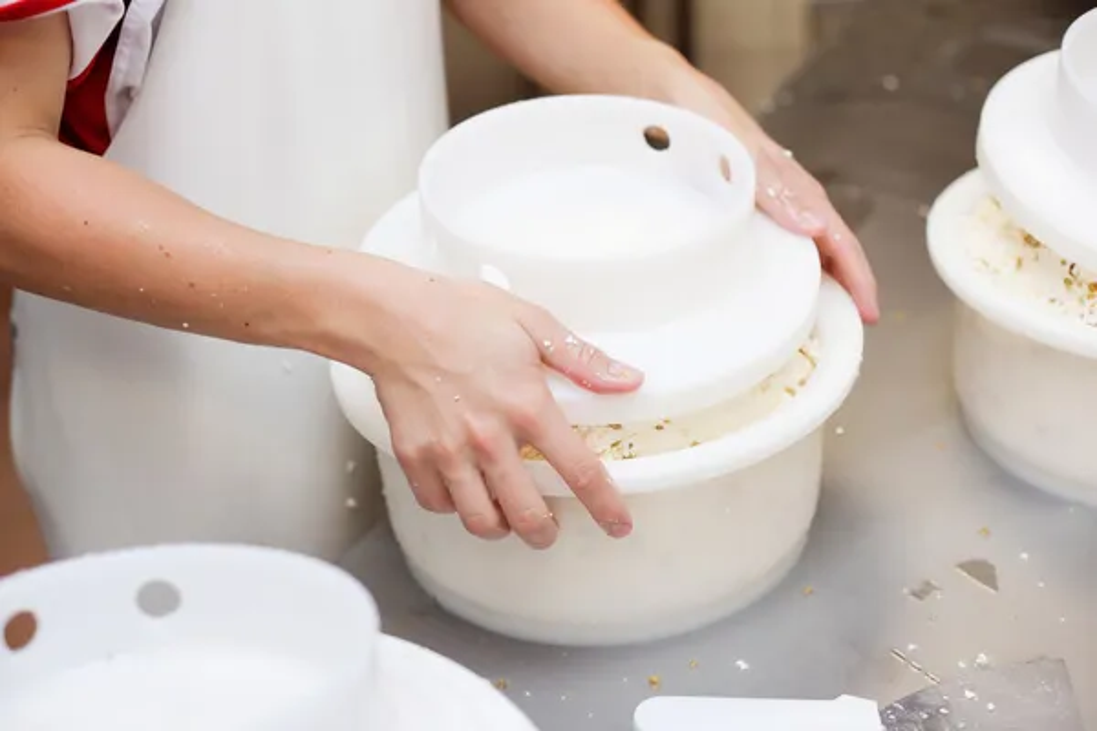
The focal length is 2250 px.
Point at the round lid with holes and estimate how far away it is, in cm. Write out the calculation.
Location: (617, 243)
Opposite edges: (426, 156), (807, 335)
Size in the image = sqrt((807 - 426)^2 + (335 - 156)^2) = 421 px
Real size ≈ 19.6 cm
Distance = focal length * real size / size in the image = 2250 * 19.6 / 421 = 104.8 cm
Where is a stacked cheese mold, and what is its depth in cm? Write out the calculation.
Location: (657, 311)
Opposite edges: (591, 97), (668, 635)
Size in the image = sqrt((668 - 591)^2 + (635 - 97)^2) = 543 px
Real size ≈ 24.9 cm
Distance = focal length * real size / size in the image = 2250 * 24.9 / 543 = 103.2 cm
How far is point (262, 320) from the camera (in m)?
0.971
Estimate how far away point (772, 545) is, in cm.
105.3
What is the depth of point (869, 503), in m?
1.150
